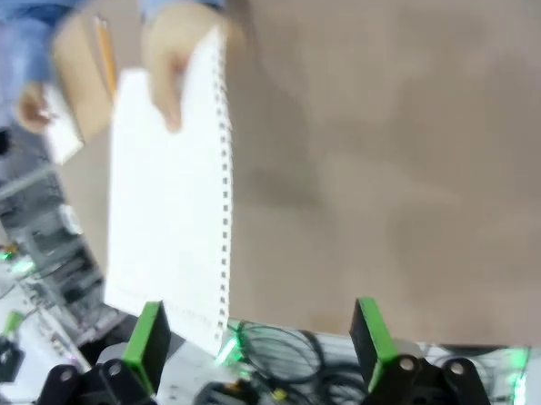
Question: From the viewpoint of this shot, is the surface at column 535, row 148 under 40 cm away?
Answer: Yep

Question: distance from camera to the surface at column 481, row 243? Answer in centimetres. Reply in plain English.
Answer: The estimated depth of the surface at column 481, row 243 from the camera is 28.4 cm.

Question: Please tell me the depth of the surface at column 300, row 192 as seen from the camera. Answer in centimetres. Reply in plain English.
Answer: The surface at column 300, row 192 sits 37.0 cm from the camera.

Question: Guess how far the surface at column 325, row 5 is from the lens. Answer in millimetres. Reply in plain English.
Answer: From the viewpoint of this photo, the surface at column 325, row 5 is 270 mm away.

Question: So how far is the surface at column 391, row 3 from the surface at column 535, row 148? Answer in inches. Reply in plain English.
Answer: The vector from the surface at column 391, row 3 to the surface at column 535, row 148 has a length of 7.2 in.

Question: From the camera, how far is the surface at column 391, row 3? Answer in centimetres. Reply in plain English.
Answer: The estimated depth of the surface at column 391, row 3 from the camera is 24.1 cm.

